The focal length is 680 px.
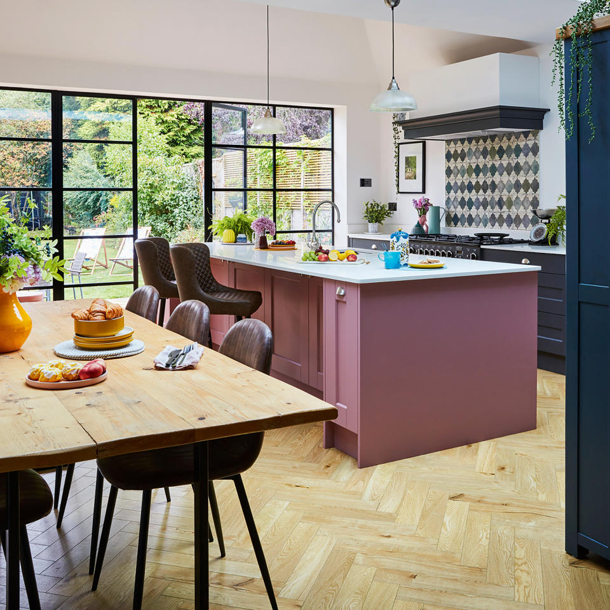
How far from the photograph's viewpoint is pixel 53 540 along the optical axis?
2.56 metres

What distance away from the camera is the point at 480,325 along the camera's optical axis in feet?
12.1

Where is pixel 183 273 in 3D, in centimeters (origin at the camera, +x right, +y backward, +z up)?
(-81, -456, 21)

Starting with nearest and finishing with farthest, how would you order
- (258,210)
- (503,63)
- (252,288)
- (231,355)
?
1. (231,355)
2. (252,288)
3. (503,63)
4. (258,210)

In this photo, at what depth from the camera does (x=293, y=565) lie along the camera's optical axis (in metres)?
2.40

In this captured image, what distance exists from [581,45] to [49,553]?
2.56 metres

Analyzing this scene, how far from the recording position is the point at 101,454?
1.43 metres

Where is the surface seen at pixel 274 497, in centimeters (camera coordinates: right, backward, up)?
(-13, -298, -84)

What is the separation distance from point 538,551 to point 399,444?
107 centimetres

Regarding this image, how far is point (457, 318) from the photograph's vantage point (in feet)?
11.9

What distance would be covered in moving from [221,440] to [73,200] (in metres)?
5.43

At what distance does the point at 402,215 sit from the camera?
8.10 metres

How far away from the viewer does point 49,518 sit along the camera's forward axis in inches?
109

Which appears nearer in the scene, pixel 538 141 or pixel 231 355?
pixel 231 355

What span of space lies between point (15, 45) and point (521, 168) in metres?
4.84

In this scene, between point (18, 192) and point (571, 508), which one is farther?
point (18, 192)

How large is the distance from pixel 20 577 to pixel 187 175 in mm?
9192

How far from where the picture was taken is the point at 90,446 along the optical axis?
55.6 inches

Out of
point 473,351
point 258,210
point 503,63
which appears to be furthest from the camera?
point 258,210

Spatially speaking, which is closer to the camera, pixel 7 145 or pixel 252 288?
pixel 252 288

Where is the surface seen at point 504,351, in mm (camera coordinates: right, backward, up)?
(1107, -3775, -259)

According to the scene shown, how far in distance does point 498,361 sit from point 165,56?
486 centimetres

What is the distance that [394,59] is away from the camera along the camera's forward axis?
779cm
